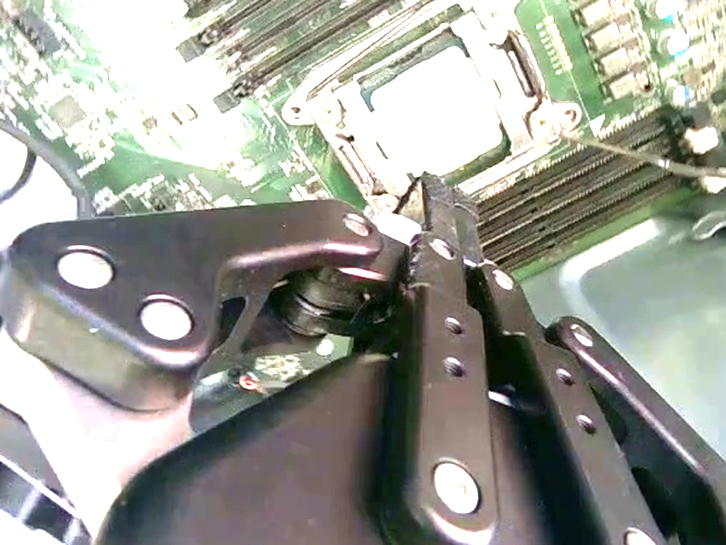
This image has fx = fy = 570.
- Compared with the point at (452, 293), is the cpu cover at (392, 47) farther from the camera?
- Yes
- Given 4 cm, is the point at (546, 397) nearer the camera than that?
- No
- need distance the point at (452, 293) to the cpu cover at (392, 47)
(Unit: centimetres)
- 13.1 cm
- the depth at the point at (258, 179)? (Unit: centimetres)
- 23.3 cm
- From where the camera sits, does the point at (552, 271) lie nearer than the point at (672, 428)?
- No
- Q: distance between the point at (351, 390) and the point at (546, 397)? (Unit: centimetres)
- 3.0 cm
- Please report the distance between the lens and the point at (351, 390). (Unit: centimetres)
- 7.9 cm
